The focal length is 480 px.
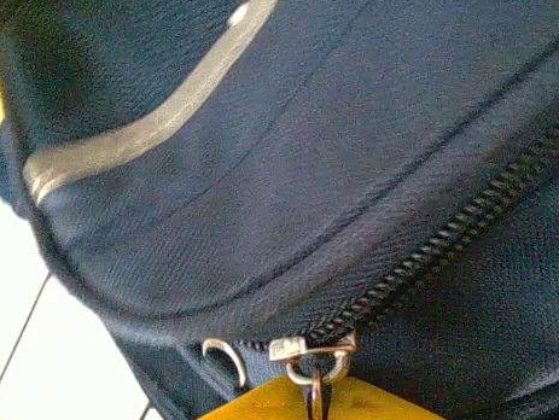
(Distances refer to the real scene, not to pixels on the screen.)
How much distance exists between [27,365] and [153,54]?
0.209 meters

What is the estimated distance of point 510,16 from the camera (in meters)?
0.086

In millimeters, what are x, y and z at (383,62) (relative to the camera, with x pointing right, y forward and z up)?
(21, 98, 30)

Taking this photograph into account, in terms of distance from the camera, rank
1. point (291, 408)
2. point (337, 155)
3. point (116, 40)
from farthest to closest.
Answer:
1. point (116, 40)
2. point (337, 155)
3. point (291, 408)

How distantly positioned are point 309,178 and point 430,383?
0.186 feet

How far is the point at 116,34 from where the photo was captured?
0.448 ft

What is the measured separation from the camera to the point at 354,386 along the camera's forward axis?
8.3cm

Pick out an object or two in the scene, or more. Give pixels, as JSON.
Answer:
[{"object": "teeth", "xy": [489, 211]}]

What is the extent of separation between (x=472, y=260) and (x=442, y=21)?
0.051m

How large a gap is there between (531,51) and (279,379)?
2.95 inches

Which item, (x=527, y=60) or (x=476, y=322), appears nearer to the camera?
(x=527, y=60)

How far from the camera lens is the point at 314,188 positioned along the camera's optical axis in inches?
3.98

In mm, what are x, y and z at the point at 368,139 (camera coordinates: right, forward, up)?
(18, 97, 14)

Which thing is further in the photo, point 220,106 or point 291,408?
point 220,106

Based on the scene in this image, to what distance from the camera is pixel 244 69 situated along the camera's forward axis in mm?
117

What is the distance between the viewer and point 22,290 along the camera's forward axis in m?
0.275

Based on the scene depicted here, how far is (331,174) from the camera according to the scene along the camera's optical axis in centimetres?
10.0

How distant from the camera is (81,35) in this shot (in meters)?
0.141
